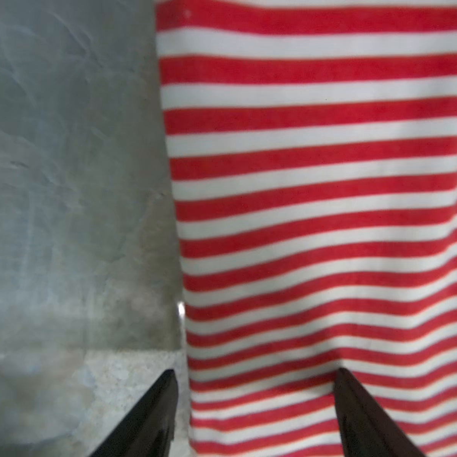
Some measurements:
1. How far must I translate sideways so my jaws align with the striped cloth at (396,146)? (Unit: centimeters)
right by 4.0 cm
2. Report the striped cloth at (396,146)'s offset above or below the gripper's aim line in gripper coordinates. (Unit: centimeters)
up by 7.6 cm
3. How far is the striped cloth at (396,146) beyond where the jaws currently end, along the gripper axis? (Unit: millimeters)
12 mm
